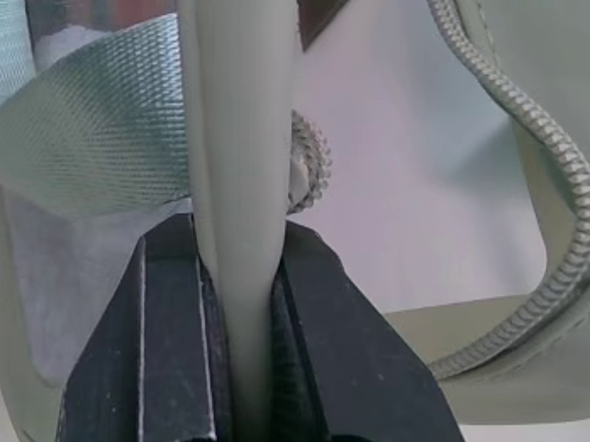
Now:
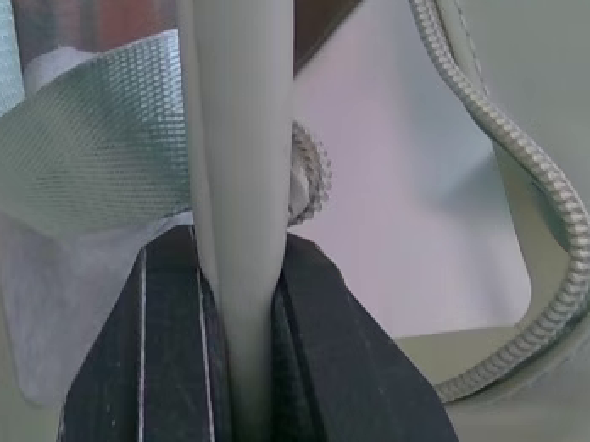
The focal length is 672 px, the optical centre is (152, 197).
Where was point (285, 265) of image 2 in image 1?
[285, 252]
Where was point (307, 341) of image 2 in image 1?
on the gripper
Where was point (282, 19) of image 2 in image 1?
[277, 8]
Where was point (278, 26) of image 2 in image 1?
[273, 16]
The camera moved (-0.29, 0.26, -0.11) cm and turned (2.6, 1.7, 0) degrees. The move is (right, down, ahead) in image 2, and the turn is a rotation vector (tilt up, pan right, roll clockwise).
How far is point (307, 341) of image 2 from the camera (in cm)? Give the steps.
In image 1: it moves with the camera, so can't triangulate
Depth ≈ 6.5 cm
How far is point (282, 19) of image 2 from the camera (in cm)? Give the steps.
In image 1: (277, 8)
Lens distortion: small
Without the rotation = (277, 8) rotated by (-2.6, -1.7, 0) degrees = (255, 41)
Shift in x = 255 - 282 = -27 px
Pixels from centre = 255 - 152 = 103 px
Depth = (focal length · move right - pixels from centre · move ahead) / shift = (672 · (-0.29) - 103 · (-0.11)) / (-27) = (-194.88 - (-11.33)) / (-27) = -183.55 / (-27) = 6.8 cm
